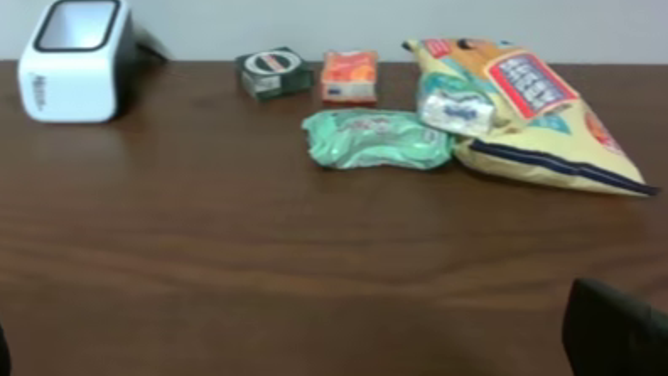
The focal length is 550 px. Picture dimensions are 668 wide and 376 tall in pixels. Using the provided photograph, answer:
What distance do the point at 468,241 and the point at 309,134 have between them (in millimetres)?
145

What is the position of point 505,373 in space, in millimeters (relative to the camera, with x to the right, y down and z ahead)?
(84, 92, 291)

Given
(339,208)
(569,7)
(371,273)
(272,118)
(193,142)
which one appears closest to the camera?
(371,273)

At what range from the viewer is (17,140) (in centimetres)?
45.1

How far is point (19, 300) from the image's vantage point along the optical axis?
30.8cm

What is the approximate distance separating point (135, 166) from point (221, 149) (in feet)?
0.234

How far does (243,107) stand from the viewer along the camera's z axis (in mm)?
513

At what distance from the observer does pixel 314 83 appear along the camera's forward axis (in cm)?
55.2

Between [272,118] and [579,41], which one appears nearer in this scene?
[272,118]

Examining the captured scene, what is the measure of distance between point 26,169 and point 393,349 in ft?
1.049

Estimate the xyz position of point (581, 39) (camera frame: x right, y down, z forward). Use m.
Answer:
(0.253, -0.154, 0.585)

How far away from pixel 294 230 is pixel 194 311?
0.297 feet

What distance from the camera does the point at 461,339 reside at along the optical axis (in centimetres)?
30.6

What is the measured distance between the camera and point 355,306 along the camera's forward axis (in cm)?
32.1

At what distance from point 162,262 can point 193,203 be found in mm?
63

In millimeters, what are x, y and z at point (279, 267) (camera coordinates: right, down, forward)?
(-35, 49, 343)

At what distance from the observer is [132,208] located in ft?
1.256

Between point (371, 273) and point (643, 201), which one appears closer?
point (371, 273)

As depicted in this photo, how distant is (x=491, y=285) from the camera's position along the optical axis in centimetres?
33.9

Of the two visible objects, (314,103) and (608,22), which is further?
(608,22)

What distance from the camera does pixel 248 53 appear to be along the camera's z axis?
1.938ft

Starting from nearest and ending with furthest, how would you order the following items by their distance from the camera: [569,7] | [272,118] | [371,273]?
[371,273] → [272,118] → [569,7]

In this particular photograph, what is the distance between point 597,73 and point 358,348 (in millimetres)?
440
